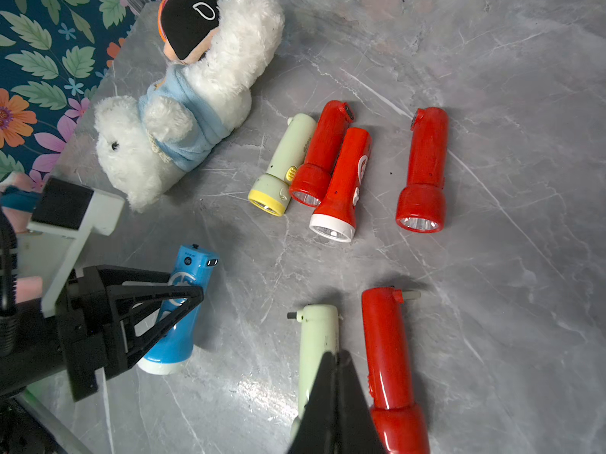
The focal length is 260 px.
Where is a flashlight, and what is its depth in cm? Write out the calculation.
Position in the image: (420, 206)
Edge pixels: (418, 232), (434, 107)
Size in the image = sqrt((434 - 418)**2 + (232 - 107)**2) = 126 px
Actual size ~ 12.1 cm
Depth = focal length * actual size / size in the image = 260 * 12.1 / 126 = 25.0 cm
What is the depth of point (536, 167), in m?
0.25
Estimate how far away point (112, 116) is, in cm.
30.5
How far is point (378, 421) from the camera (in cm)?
20.0
